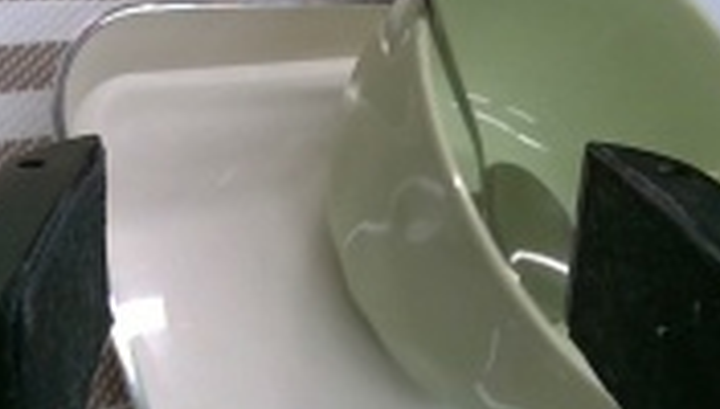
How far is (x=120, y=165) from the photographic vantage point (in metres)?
0.188

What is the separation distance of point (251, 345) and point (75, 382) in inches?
4.06

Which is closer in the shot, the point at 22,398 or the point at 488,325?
the point at 22,398

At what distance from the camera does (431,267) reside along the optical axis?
16.2 centimetres

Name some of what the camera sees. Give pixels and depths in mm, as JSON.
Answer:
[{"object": "bowl", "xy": [591, 51], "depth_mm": 236}, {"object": "plate", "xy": [243, 398], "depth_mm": 182}]

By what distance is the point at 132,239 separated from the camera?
183 mm

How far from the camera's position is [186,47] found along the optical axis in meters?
0.206

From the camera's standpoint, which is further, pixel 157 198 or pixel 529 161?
pixel 529 161

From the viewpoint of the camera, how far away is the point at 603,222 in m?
0.102

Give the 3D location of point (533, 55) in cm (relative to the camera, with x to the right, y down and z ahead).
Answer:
(4.4, -3.9, 23.8)

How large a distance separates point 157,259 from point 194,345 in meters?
0.020

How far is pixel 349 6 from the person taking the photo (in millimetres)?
234

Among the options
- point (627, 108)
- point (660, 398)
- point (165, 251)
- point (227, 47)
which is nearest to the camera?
point (660, 398)

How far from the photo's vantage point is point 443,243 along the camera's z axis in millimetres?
156

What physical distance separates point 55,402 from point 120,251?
0.104 meters

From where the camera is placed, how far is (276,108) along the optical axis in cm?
22.1

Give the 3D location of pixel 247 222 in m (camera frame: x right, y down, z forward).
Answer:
(-0.026, 0.004, 0.202)

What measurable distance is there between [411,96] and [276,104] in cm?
7.1
